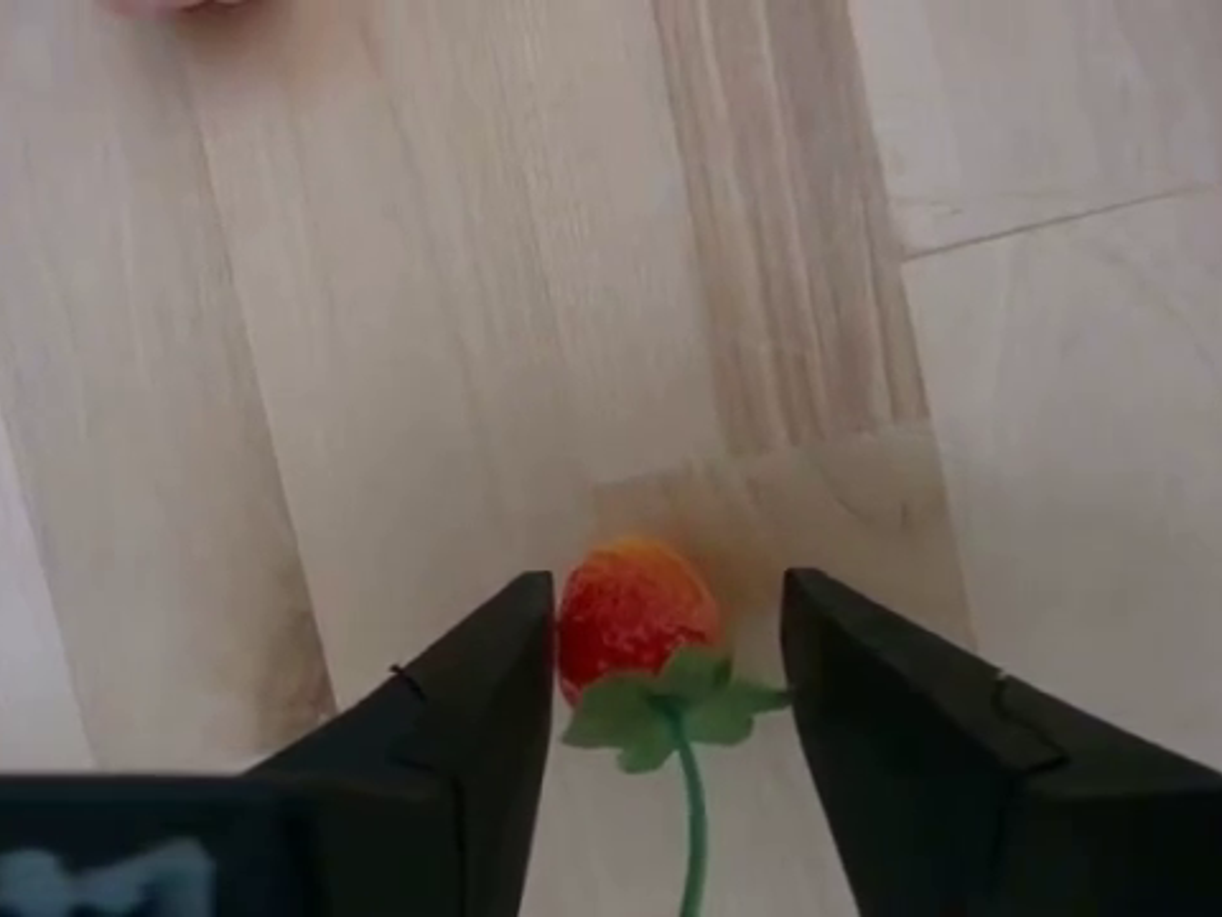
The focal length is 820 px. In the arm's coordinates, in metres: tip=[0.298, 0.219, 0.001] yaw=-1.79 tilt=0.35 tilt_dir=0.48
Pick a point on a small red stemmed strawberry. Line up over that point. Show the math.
Small red stemmed strawberry: at (653, 689)
Going straight down, the gripper lands at: (665, 600)
Gap right in the picture ~ 0.000 m
Gap up in the picture ~ -0.009 m
Picture right, in the arm's axes = (cos(yaw), sin(yaw)) = (cos(-1.79), sin(-1.79)) = (-0.217, -0.976)
Picture up, in the arm's axes = (-sin(yaw), cos(yaw)) = (0.976, -0.217)
Move = gap right * picture right + gap up * picture up = 0.000 * (-0.217, -0.976) + (-0.009) * (0.976, -0.217) = (-0.009, 0.002) m
New position = tip + move = (0.298, 0.219) + (-0.009, 0.002) = (0.289, 0.221) m
Distance to move = sqrt((-0.009)**2 + 0.002**2) = 0.009 m
Lined up to begin with (within 0.02 m)? 0.009 < 0.02, so yes
